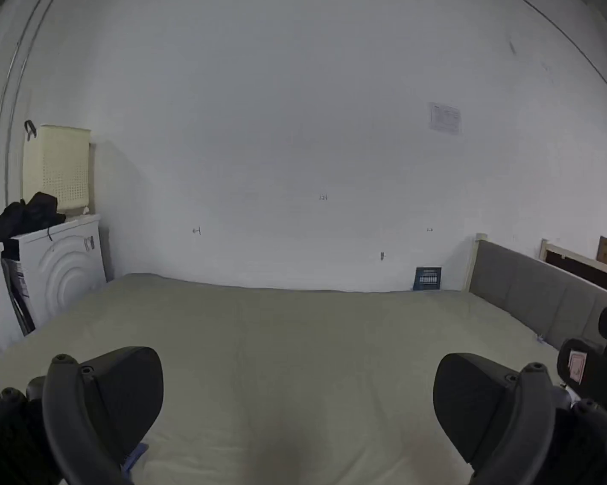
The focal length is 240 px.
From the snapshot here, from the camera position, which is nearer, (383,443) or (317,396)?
(383,443)

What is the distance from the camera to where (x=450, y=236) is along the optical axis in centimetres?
122.7

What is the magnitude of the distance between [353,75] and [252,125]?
1.884 feet

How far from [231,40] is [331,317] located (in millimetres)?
1432

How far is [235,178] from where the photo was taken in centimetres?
111.4

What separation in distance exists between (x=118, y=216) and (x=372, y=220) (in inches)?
55.69

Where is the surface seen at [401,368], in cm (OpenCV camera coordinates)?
(29.6, 37.8, 62.9)

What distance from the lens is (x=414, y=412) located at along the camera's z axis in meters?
0.459

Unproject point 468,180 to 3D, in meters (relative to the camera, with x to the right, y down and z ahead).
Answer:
(0.948, -0.352, 1.161)

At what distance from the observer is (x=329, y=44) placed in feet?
3.164

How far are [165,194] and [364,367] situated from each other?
1.188 meters

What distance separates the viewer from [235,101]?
102.4cm

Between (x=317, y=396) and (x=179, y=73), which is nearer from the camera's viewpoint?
(x=317, y=396)

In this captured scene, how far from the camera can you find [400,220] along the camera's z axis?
1.197 metres

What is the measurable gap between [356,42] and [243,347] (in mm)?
1479

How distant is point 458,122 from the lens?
108.3cm

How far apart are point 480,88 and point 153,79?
75.63 inches

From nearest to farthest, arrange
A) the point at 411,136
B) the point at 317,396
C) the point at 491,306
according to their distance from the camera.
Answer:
the point at 317,396 < the point at 491,306 < the point at 411,136

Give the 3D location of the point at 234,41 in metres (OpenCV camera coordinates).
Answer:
(-0.352, -1.043, 0.934)

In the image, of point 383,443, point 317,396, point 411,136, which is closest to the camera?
point 383,443

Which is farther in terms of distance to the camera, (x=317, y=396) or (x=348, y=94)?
(x=348, y=94)

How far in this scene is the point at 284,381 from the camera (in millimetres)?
572

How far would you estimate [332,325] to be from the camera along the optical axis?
0.873 metres
